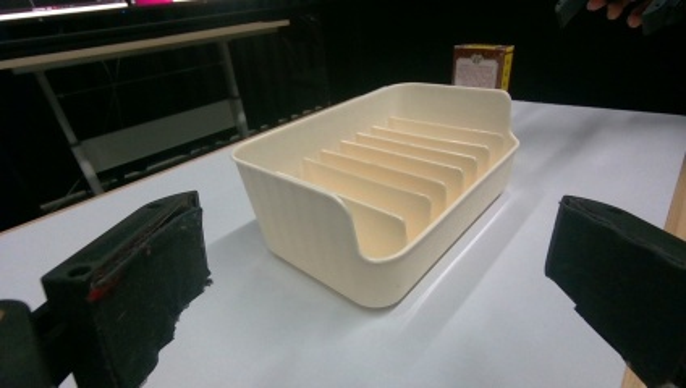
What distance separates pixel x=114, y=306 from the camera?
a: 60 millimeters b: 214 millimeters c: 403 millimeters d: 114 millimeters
a

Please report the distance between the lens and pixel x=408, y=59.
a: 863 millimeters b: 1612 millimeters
a

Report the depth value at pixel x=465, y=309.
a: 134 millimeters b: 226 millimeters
b

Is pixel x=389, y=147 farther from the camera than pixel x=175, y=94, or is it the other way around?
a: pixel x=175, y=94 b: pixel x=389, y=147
a

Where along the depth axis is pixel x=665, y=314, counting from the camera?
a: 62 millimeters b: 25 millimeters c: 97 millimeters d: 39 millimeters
a

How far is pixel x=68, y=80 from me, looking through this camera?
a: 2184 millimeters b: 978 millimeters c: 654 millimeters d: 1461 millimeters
d

